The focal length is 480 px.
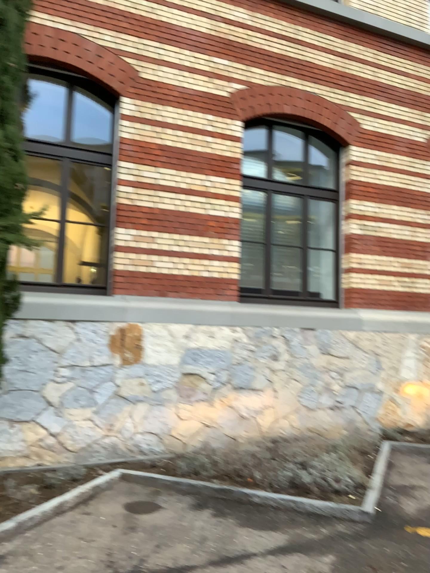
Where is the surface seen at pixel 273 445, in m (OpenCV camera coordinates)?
(0.58, 1.63, 4.71)

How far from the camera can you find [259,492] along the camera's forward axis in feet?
13.1

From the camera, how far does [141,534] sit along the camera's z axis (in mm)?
3348

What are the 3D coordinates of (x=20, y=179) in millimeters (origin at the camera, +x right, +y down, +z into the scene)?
(-1484, -775, 3656)

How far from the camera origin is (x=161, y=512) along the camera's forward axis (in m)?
3.79

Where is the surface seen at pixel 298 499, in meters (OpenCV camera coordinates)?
(0.69, 1.79, 3.91)

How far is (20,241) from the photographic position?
3584 mm

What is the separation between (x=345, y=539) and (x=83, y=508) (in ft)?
6.71

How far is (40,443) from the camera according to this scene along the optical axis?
479cm

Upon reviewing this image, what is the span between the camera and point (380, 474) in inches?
171

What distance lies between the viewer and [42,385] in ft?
16.1

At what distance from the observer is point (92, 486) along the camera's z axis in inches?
167

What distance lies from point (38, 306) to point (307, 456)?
308 cm

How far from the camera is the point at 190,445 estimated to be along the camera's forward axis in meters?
4.83
